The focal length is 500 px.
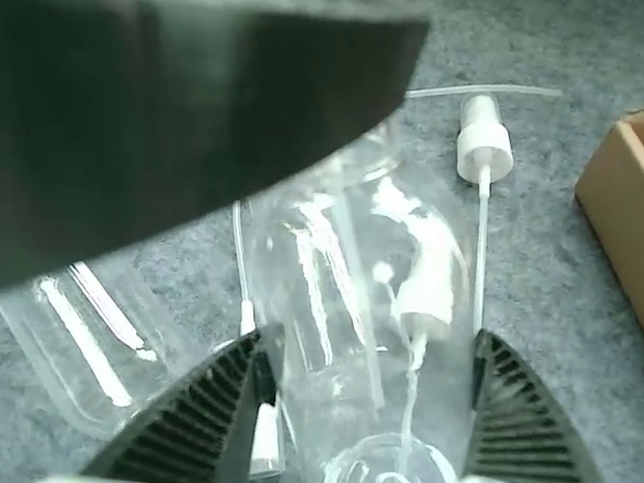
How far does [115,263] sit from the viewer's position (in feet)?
0.672

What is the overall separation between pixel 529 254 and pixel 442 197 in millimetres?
44

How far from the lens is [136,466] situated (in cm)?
7.9

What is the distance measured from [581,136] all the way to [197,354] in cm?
20.9

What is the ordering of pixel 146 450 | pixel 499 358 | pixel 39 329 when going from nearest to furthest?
pixel 146 450, pixel 499 358, pixel 39 329

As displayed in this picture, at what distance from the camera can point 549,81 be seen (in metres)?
0.271

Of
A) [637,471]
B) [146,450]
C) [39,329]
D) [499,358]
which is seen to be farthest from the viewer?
[39,329]

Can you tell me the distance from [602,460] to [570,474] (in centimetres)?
11.1

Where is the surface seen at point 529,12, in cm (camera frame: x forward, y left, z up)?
(30.4, -12.6, 14.0)

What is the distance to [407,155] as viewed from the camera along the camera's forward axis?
241mm

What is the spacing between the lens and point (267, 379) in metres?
0.116

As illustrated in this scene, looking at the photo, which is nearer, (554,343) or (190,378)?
(190,378)

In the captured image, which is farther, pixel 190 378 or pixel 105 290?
pixel 105 290

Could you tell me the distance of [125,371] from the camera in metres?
0.180

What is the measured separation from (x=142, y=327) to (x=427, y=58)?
0.683 ft

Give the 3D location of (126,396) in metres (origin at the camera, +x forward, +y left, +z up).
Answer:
(0.175, 0.068, -0.054)

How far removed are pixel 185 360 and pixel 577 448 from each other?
13.6 centimetres

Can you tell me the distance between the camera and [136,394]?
0.176 metres

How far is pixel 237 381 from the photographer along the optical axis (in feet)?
0.343

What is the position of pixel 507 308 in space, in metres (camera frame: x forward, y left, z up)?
(0.196, -0.073, -0.027)

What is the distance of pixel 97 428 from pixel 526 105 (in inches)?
9.60

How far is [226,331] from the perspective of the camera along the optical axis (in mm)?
190

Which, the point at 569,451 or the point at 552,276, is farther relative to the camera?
the point at 552,276
